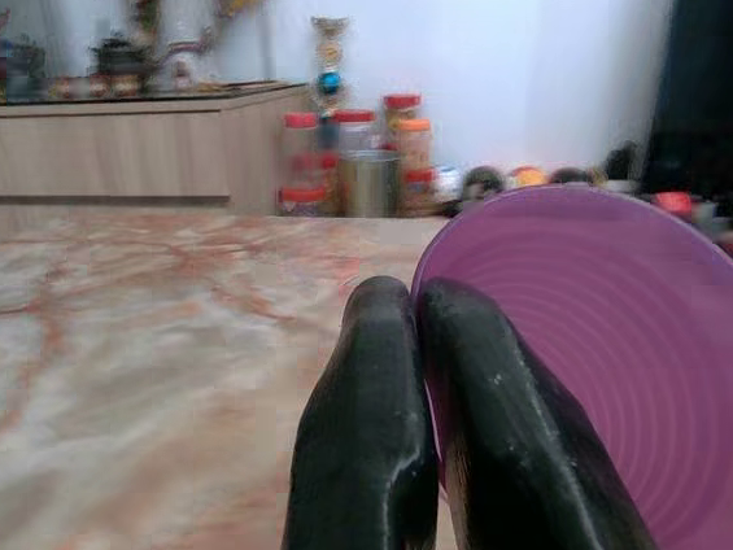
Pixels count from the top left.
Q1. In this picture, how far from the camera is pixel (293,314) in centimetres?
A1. 46.6 centimeters

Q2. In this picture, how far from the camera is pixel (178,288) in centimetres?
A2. 52.4 centimeters

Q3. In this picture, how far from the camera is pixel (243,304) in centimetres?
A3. 48.8 centimeters

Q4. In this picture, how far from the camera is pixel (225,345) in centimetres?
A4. 41.8 centimeters

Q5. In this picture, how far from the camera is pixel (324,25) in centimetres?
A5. 125.6 centimeters

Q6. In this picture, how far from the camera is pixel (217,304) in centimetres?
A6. 49.0 centimeters

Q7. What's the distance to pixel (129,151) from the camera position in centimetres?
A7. 88.7 centimeters

